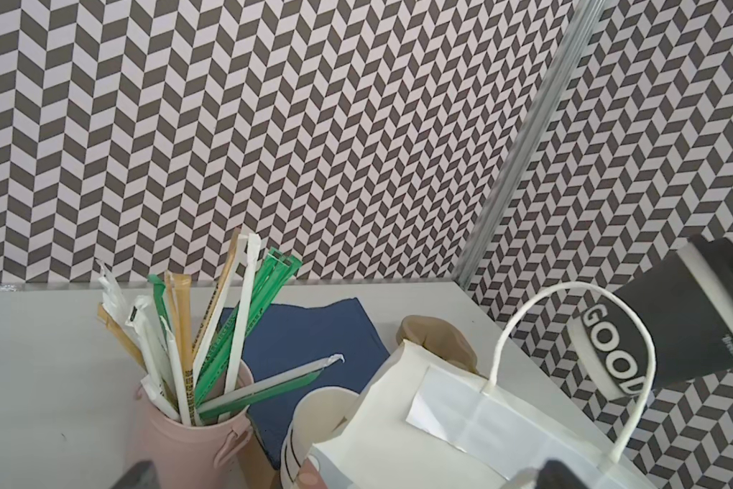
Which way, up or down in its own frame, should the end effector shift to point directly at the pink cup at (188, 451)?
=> down
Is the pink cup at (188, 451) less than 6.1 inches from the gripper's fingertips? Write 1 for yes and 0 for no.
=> 0
